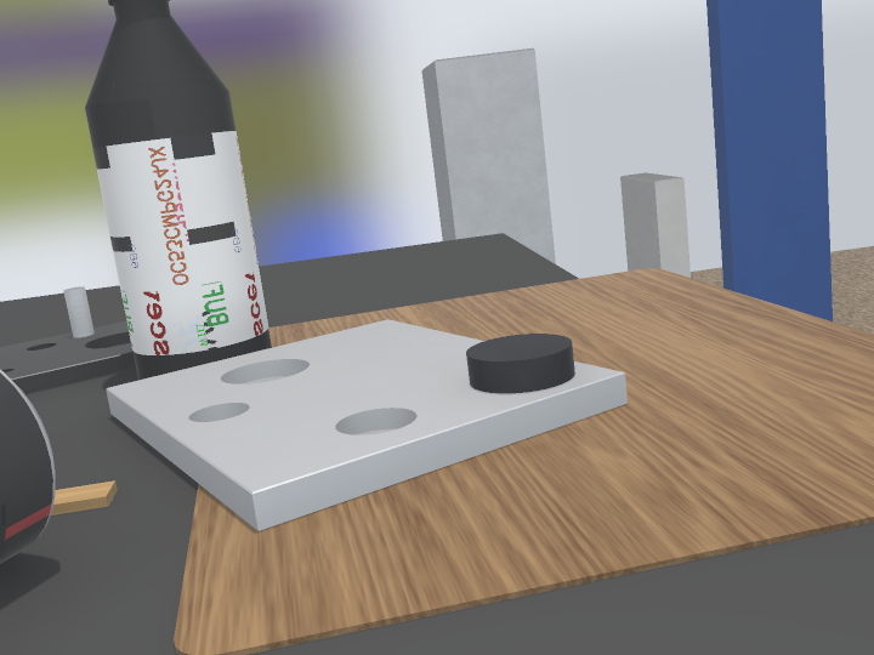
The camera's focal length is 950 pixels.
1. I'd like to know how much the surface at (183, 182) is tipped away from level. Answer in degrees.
Around 90 deg
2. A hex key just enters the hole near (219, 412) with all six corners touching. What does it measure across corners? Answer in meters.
Around 0.02 m
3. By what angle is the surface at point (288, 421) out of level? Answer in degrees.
Around 0 deg
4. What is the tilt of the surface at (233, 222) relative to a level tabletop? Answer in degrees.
Around 90 deg
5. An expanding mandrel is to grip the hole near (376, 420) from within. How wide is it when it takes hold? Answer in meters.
Around 0.03 m
